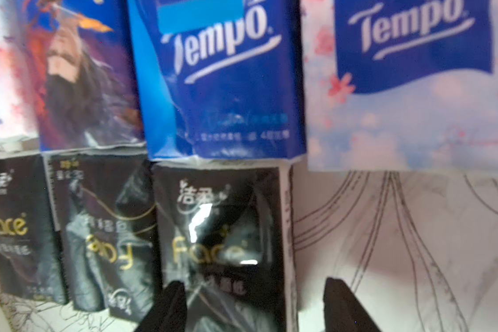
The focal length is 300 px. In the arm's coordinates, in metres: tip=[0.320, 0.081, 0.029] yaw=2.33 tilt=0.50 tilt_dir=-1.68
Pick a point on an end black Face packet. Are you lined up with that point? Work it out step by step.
End black Face packet: at (229, 235)
Spot straight below the gripper: (257, 298)
Error right in the picture ≈ -0.010 m
Error up in the picture ≈ 0.019 m
Picture right, in the arm's axes = (cos(yaw), sin(yaw)) = (cos(2.33), sin(2.33)) = (-0.688, 0.725)
Picture up, in the arm's axes = (-sin(yaw), cos(yaw)) = (-0.725, -0.688)
Move = error right × picture right + error up × picture up = -0.010 × (-0.688, 0.725) + 0.019 × (-0.725, -0.688) = (-0.007, -0.020) m
Target = tip + move = (0.320, 0.081) + (-0.007, -0.020) = (0.313, 0.061) m
Length of the move = √((-0.007)² + (-0.020)²) = 0.021 m
Lined up (within 0.02 m)? 0.021 ≥ 0.02, so no
